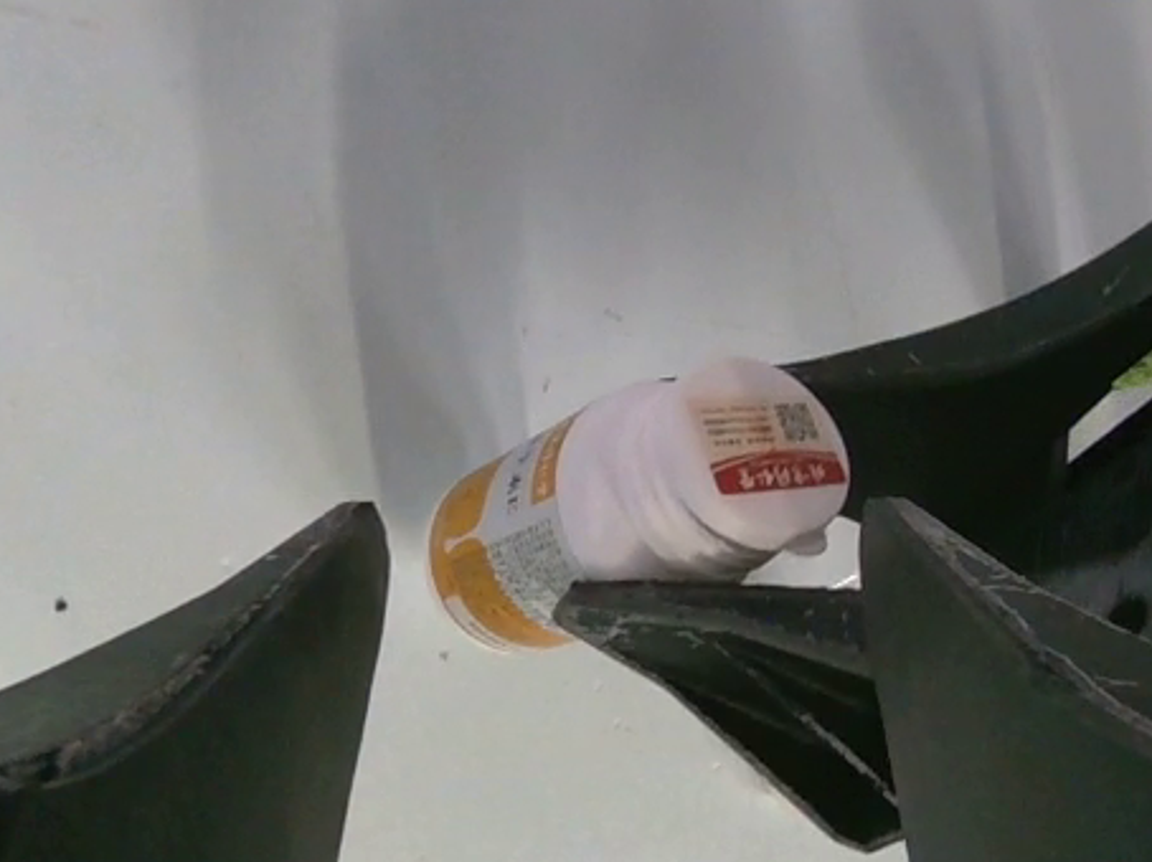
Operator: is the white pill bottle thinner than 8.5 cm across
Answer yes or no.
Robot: yes
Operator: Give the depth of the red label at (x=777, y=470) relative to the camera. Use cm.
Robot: approximately 20.4 cm
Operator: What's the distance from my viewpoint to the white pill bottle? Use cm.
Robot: approximately 20.1 cm
